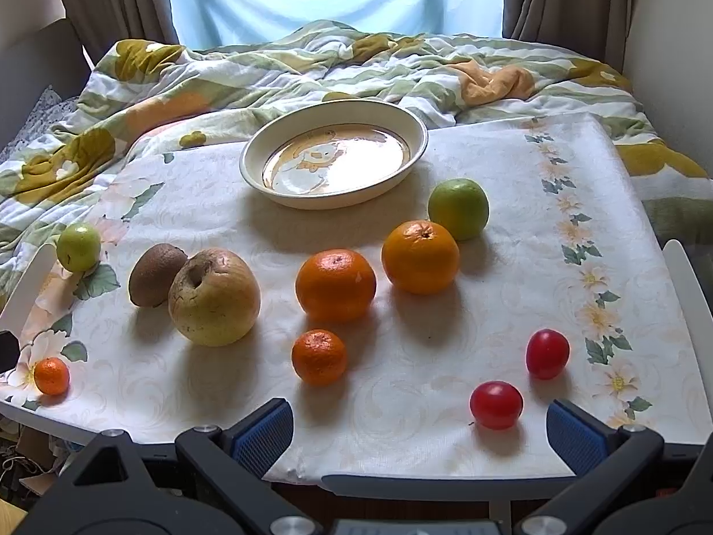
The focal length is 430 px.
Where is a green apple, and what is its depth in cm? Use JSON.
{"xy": [456, 204], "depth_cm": 34.1}
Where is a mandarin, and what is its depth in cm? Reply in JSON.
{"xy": [335, 285], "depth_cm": 29.0}
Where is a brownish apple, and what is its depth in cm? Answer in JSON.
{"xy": [214, 295], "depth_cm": 26.4}
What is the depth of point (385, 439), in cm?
25.9
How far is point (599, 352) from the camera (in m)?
0.292
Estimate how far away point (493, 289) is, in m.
0.333
